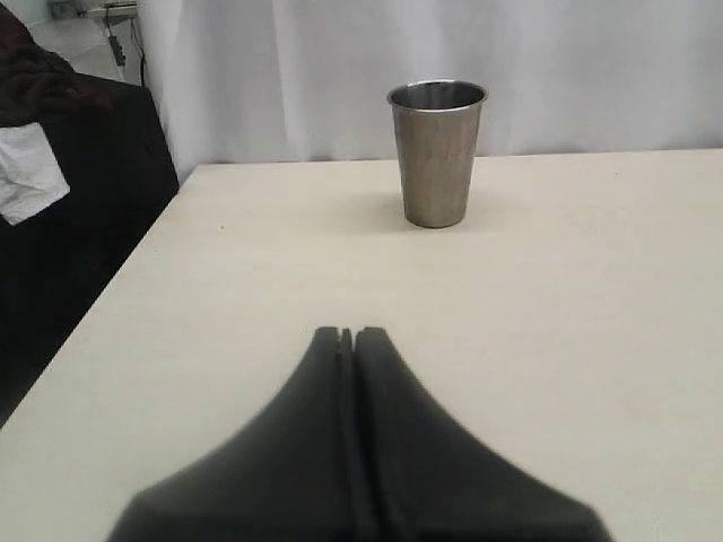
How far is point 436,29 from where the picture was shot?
0.599 meters

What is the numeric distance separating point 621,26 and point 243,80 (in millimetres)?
409

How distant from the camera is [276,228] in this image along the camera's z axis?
55.2 cm

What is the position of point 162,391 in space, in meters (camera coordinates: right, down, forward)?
(-0.131, 0.097, 0.373)

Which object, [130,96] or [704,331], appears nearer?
[704,331]

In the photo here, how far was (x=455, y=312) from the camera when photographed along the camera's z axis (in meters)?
0.426

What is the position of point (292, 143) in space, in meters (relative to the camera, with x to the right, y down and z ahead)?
(-0.081, -0.123, 0.671)

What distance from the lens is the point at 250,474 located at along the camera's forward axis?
64 mm

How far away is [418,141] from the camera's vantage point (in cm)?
48.5

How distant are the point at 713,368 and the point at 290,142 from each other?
1.584 feet

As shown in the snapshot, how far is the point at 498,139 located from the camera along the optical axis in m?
0.670

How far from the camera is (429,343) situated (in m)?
0.397

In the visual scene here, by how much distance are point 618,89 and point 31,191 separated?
1.998 ft

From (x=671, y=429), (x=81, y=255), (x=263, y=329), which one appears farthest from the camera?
(x=81, y=255)

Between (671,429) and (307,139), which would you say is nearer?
(671,429)

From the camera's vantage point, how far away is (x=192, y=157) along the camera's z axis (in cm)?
67.0

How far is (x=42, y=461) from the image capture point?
13.02 inches

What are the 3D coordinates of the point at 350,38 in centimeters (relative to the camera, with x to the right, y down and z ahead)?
(-0.9, -22.4, 60.5)

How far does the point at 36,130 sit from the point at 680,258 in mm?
573

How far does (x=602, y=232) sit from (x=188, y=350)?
0.374 metres

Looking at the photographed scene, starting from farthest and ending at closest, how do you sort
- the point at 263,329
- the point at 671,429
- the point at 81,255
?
the point at 81,255 → the point at 263,329 → the point at 671,429

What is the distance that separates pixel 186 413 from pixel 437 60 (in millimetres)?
453

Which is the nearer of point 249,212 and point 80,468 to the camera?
point 80,468
